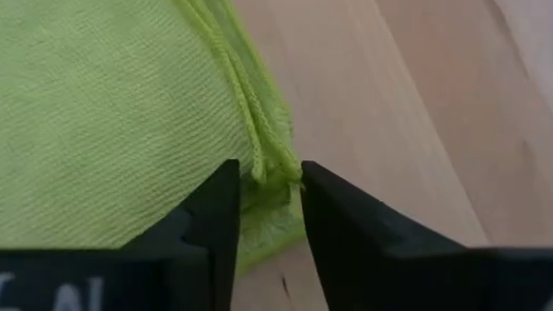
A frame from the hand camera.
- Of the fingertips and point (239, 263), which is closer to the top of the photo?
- the fingertips
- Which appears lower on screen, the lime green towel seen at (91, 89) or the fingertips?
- the fingertips
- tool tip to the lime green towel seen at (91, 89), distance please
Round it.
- about 0.07 m
